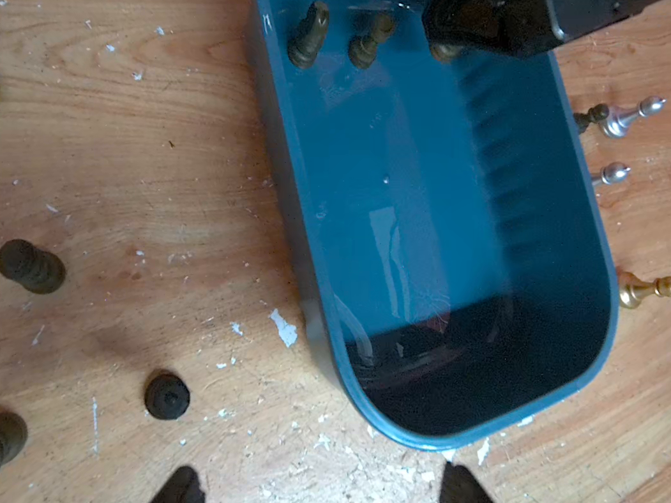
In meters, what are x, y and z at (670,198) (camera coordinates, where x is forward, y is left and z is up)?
(0.370, -0.276, 0.042)

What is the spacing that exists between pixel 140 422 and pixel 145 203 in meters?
0.095

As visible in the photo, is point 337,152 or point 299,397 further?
point 337,152

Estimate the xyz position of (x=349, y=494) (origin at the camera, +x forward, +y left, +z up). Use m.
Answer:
(0.223, -0.007, -0.117)

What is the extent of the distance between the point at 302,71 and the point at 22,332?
186mm

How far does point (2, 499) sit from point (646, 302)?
16.12 inches

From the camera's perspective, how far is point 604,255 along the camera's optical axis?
0.745 ft

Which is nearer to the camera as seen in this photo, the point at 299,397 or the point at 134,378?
the point at 134,378

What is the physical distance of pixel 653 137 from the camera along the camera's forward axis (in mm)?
374

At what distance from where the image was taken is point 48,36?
0.196 m

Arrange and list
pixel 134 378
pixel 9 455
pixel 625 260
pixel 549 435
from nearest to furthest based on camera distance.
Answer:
pixel 9 455 < pixel 134 378 < pixel 549 435 < pixel 625 260

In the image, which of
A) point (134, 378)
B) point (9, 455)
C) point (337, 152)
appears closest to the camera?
point (9, 455)

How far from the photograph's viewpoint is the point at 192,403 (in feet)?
0.653

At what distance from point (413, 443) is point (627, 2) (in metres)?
0.164

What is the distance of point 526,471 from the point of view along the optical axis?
0.884 ft

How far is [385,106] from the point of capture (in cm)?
26.4

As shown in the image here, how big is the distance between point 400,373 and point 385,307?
0.112 feet

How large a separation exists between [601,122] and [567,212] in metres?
0.155

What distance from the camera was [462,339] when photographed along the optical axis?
0.858 ft

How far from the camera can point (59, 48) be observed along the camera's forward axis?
0.198 meters

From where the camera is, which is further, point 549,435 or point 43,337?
point 549,435

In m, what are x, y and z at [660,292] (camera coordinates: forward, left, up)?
(0.301, -0.218, -0.026)

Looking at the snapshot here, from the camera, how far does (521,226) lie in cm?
26.6
